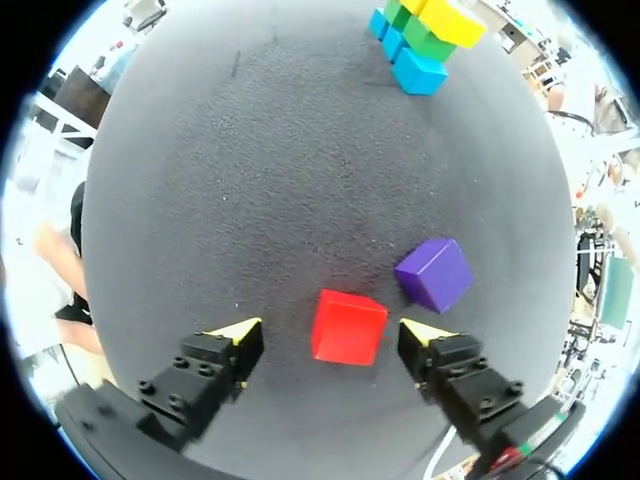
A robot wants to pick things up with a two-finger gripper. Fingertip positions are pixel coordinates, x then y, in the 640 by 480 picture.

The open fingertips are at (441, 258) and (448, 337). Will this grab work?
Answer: No

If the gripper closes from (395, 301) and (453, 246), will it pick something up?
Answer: Yes

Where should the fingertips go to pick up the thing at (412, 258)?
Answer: [[417, 227], [433, 315]]

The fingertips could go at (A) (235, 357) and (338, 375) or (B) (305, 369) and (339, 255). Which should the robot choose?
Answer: B

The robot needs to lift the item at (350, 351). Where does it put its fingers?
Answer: [[297, 313], [386, 327]]

